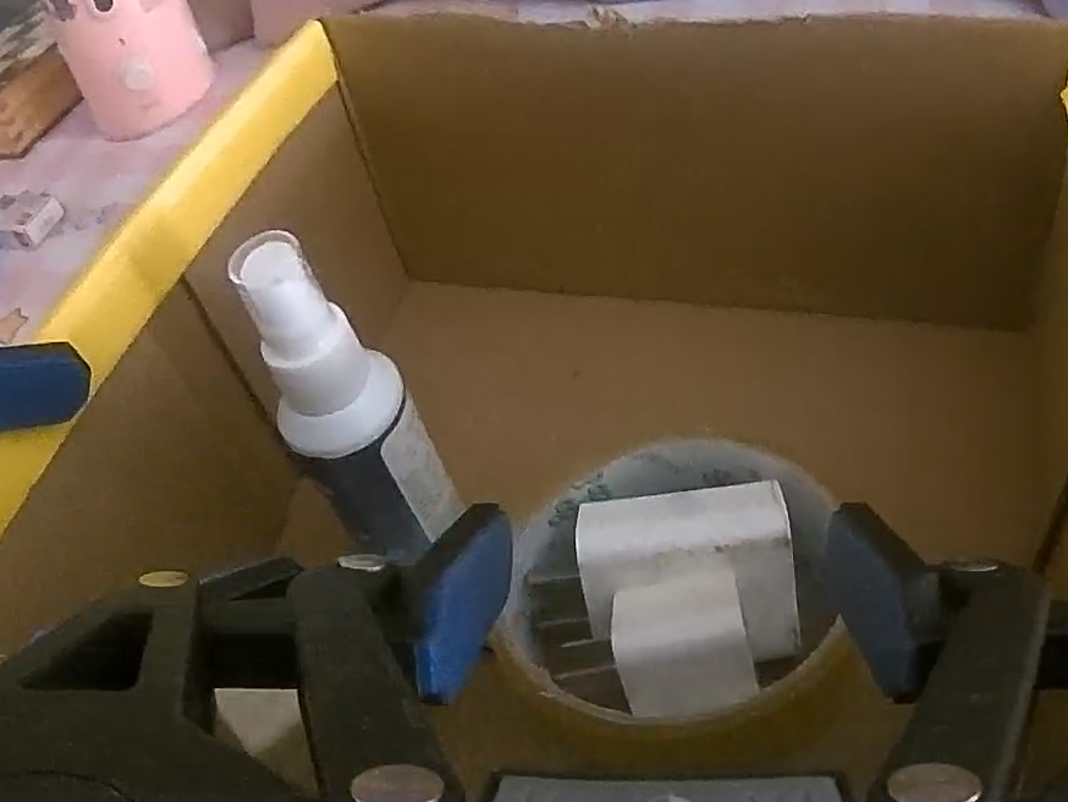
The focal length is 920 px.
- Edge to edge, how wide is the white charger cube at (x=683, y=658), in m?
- Around 0.029 m
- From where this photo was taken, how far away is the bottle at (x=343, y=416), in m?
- Around 0.205 m
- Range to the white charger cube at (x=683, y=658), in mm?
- Around 187 mm
